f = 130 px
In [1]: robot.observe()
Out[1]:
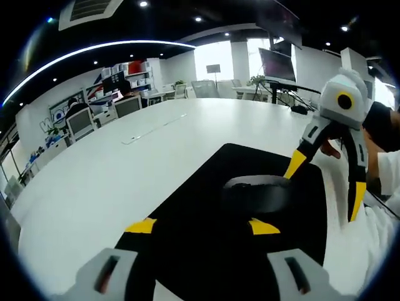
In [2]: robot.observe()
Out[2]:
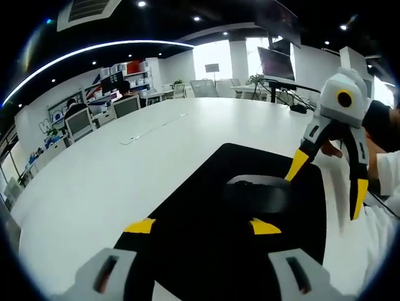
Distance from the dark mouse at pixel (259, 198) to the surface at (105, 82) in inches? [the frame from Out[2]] ~126.0 inches
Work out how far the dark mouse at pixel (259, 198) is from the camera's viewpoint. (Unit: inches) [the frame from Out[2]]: ~4.8 inches
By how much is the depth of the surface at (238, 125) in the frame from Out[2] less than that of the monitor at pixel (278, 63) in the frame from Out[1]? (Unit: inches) 10.7 inches
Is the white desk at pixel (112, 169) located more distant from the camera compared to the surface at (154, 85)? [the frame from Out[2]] no
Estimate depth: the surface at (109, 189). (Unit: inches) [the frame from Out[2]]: ~7.4 inches
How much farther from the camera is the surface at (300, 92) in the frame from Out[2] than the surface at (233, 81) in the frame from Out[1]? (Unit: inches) 21.7 inches
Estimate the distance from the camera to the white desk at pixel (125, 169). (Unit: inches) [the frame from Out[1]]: ~9.2 inches
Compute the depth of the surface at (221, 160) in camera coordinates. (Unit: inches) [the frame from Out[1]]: ~9.0 inches
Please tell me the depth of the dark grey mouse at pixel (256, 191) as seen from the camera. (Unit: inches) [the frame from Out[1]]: ~4.7 inches
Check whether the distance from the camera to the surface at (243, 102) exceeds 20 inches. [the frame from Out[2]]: yes
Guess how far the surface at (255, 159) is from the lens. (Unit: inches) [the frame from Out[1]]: ~8.7 inches
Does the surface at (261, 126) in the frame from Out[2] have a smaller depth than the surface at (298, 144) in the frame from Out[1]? no
